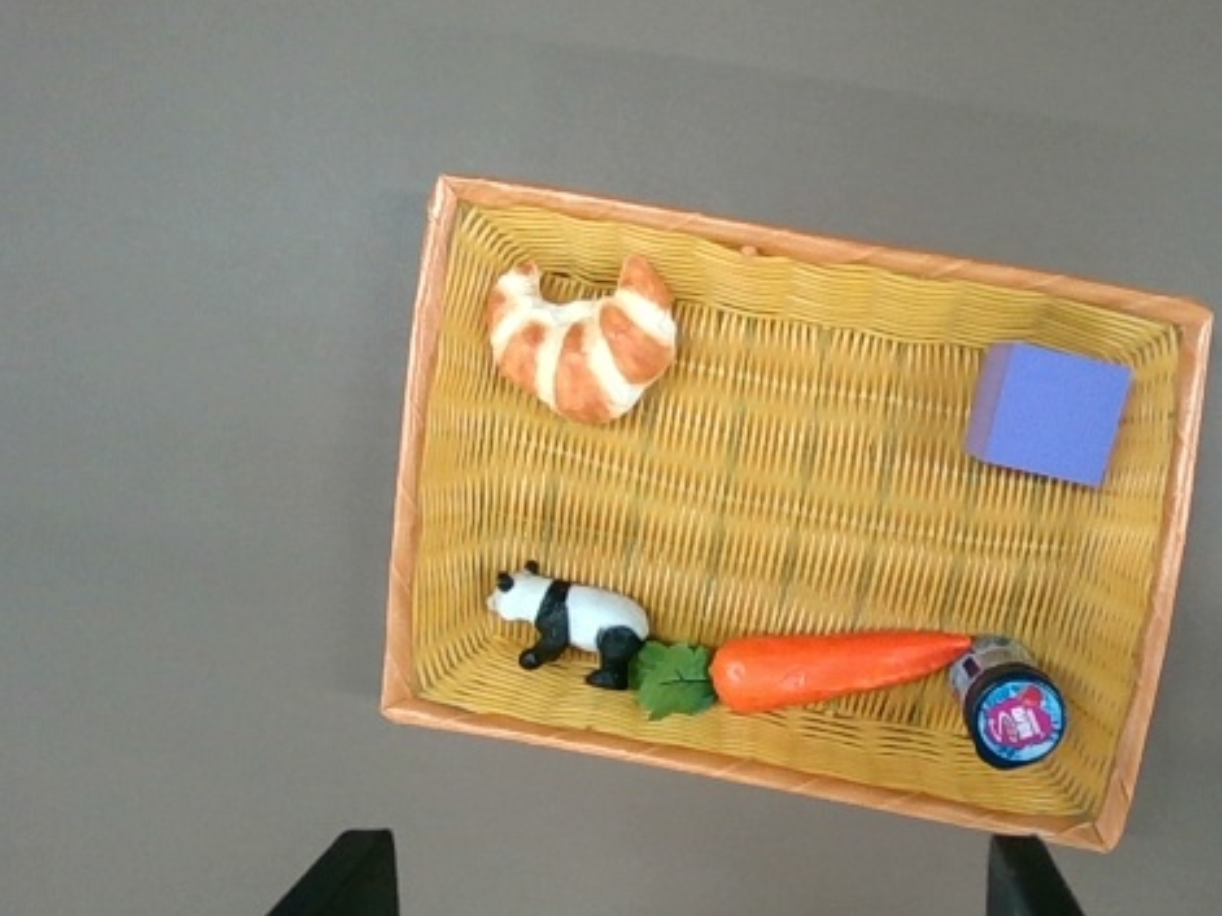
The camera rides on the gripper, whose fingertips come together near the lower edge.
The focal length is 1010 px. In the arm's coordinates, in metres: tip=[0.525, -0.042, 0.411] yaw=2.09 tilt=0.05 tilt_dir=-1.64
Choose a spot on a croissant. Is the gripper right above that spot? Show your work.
Croissant: pixel (587, 359)
Where the gripper would land: (769, 580)
Error right in the image: about -0.090 m
Error up in the image: about 0.123 m
Image right, in the arm's axes = (cos(yaw), sin(yaw)) = (cos(2.09), sin(2.09)) = (-0.496, 0.868)
Image up, in the arm's axes = (-sin(yaw), cos(yaw)) = (-0.868, -0.496)
Move = error right * image right + error up * image up = -0.090 * (-0.496, 0.868) + 0.123 * (-0.868, -0.496) = (-0.062, -0.139) m
Target = tip + move = (0.525, -0.042) + (-0.062, -0.139) = (0.463, -0.181) m
Distance to move = sqrt((-0.062)^2 + (-0.139)^2) = 0.152 m
Lined up (within 0.02 m)? 0.152 >= 0.02, so no
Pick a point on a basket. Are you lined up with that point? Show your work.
Basket: pixel (790, 489)
Where the gripper would land: (769, 580)
Error right in the image: about 0.012 m
Error up in the image: about 0.052 m
Image right, in the arm's axes = (cos(yaw), sin(yaw)) = (cos(2.09), sin(2.09)) = (-0.496, 0.868)
Image up, in the arm's axes = (-sin(yaw), cos(yaw)) = (-0.868, -0.496)
Move = error right * image right + error up * image up = 0.012 * (-0.496, 0.868) + 0.052 * (-0.868, -0.496) = (-0.051, -0.015) m
Target = tip + move = (0.525, -0.042) + (-0.051, -0.015) = (0.474, -0.057) m
Distance to move = sqrt((-0.051)^2 + (-0.015)^2) = 0.053 m
Lined up (within 0.02 m)? 0.053 >= 0.02, so no
